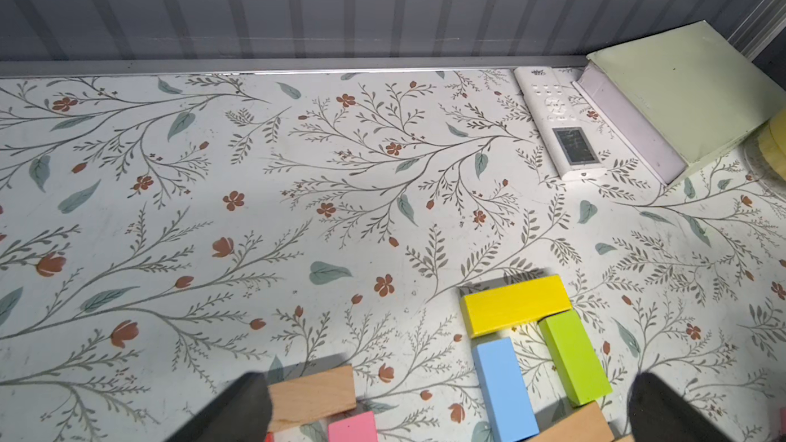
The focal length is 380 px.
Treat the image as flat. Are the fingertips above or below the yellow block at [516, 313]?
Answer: Below.
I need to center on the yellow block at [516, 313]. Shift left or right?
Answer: Right.
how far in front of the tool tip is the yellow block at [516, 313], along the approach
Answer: 161 millimetres.
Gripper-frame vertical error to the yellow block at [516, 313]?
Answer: 140 millimetres down.
